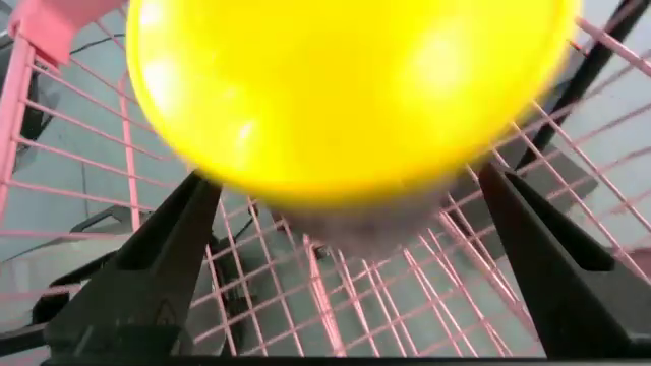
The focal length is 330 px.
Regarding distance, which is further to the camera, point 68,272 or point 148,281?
point 68,272

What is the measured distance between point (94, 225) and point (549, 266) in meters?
0.958

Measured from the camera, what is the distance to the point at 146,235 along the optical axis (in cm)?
8.5

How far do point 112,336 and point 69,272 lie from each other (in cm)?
84.0

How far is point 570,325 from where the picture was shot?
0.074 meters

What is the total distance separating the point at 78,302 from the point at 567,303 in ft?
0.345

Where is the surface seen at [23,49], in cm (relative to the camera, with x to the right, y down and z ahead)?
(-18.0, -8.0, 19.8)

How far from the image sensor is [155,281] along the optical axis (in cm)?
7.4

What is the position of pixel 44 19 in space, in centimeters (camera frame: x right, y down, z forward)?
(-18.5, -10.7, 21.8)

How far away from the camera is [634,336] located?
0.198ft

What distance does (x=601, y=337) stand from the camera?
65mm

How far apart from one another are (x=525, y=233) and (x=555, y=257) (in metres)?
0.014

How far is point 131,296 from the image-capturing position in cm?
6.8

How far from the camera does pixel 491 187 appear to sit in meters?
0.114

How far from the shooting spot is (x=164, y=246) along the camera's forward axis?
0.262ft

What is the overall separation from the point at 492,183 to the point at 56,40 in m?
0.278

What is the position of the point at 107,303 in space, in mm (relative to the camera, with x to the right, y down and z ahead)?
(-44, 25, 67)

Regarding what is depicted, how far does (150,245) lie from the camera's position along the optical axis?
8.4cm

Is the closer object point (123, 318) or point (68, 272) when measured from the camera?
point (123, 318)
